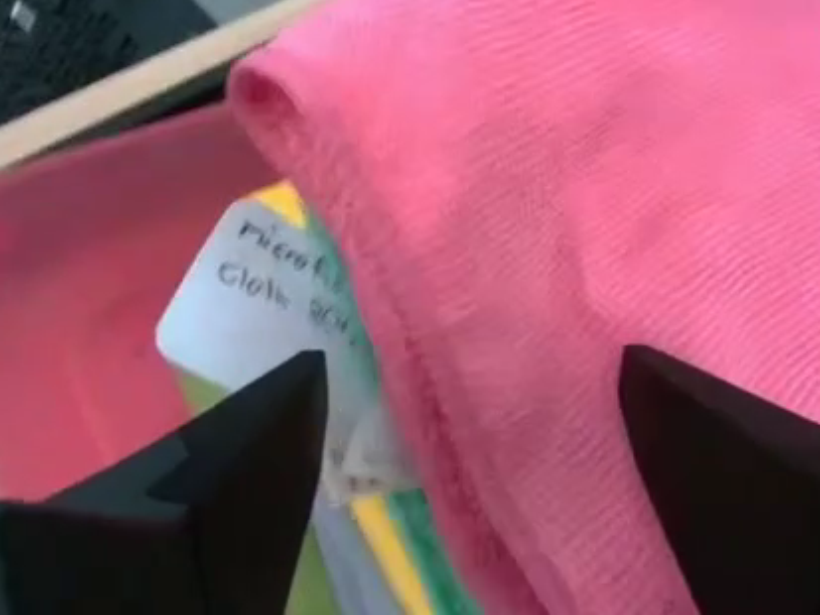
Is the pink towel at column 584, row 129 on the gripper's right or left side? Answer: Right, no doubt.
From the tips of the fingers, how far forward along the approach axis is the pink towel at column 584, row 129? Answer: 2.0 cm more.
